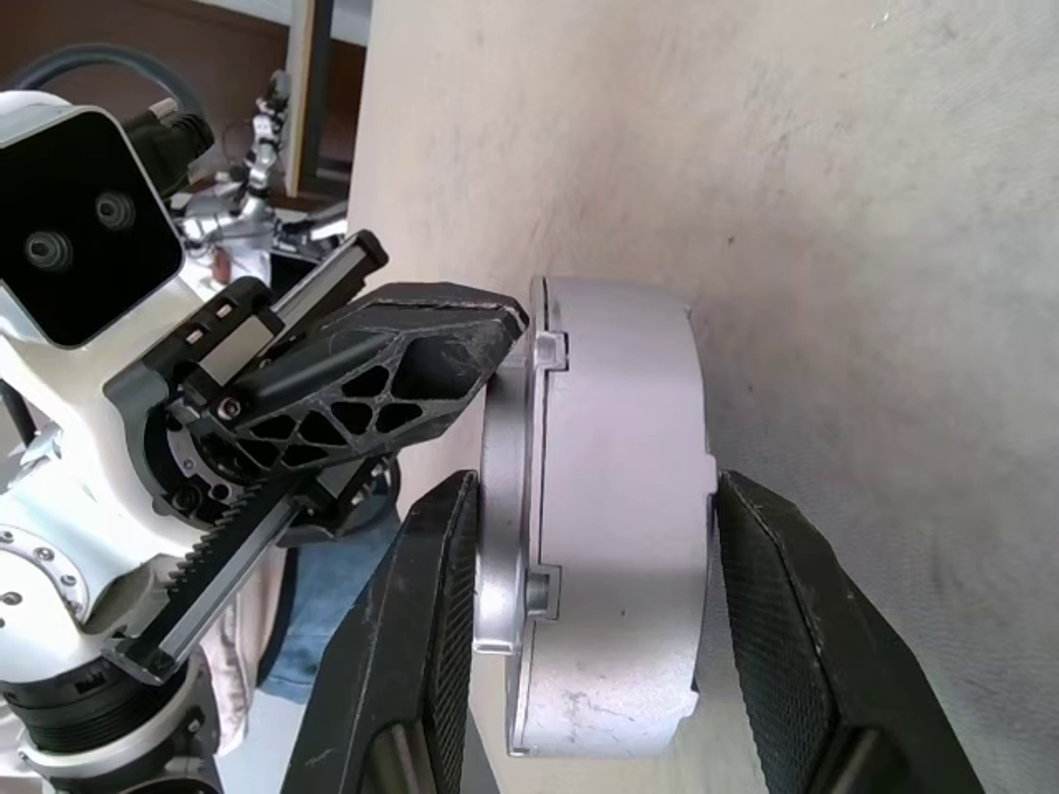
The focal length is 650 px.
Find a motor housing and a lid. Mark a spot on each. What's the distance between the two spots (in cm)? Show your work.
Motor housing: at (621, 515), depth ≈ 8.6 cm
Lid: at (502, 545), depth ≈ 9.7 cm
Offset in the image plane ≈ 1.7 cm
Depth offset = 9.7 - 8.6 = 1.1 cm
Distance = sqrt(offset in the image plane^2 + depth offset^2) = sqrt(1.7^2 + 1.1^2) = 2.0 cm
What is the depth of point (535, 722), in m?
0.095
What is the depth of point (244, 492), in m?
0.145
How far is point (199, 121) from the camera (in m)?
0.150
